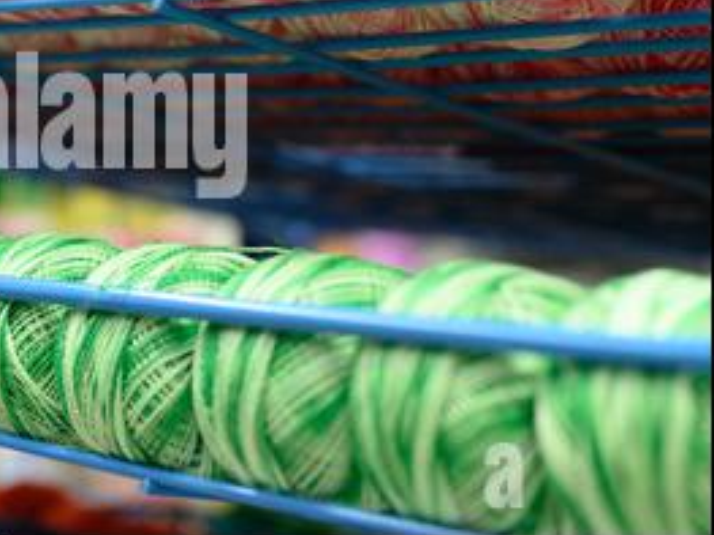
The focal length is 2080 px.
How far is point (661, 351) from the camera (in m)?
0.408
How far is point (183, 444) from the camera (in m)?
0.500
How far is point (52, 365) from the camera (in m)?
0.520
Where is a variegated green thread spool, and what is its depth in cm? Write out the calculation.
Pixel: (460, 403)
Edge pixels: (443, 522), (476, 262)
Size in pixels = sqrt((476 - 443)**2 + (522 - 262)**2) = 262 px
Real size ~ 5.6 cm
Depth = focal length * real size / size in pixels = 2080 * 5.6 / 262 = 44.5 cm
